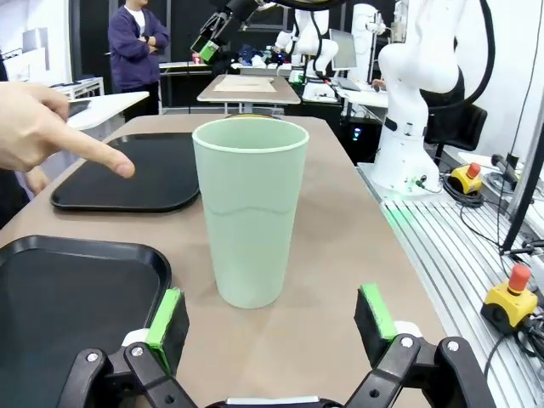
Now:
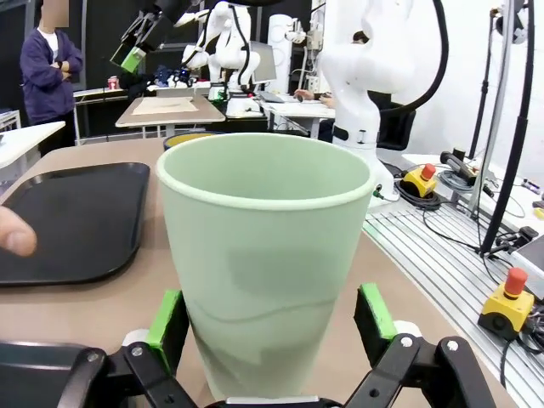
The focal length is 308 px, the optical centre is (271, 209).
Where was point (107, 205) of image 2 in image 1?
[179, 163]
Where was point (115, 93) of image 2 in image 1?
[199, 68]
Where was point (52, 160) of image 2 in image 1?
[136, 125]
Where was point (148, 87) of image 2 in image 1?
[232, 65]
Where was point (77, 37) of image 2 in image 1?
[163, 14]
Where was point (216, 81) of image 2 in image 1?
[297, 64]
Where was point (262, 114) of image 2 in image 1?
[336, 100]
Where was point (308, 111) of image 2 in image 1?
[380, 101]
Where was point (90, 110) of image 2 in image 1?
[174, 82]
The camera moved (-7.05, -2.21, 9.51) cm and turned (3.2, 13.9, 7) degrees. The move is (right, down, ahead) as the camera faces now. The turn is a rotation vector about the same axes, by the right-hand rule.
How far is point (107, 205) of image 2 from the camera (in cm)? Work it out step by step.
In image 1: (179, 163)
Lens distortion: too large to triangulate
Estimated depth ≈ 40.8 cm
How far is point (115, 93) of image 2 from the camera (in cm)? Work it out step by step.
In image 1: (199, 68)
Lens distortion: too large to triangulate
Estimated depth ≈ 361.2 cm
